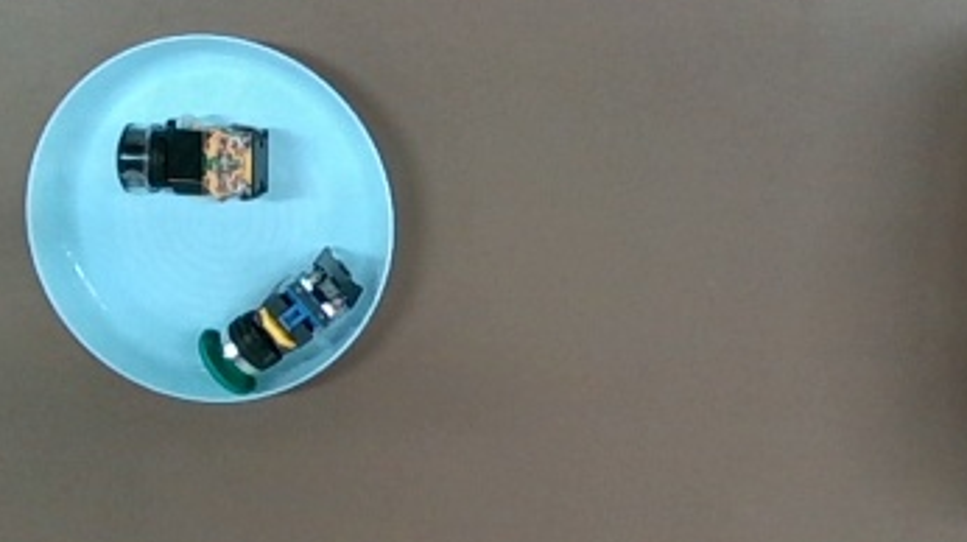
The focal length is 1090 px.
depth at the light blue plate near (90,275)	559 millimeters.
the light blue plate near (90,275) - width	189 millimeters.
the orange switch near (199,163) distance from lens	522 millimeters.
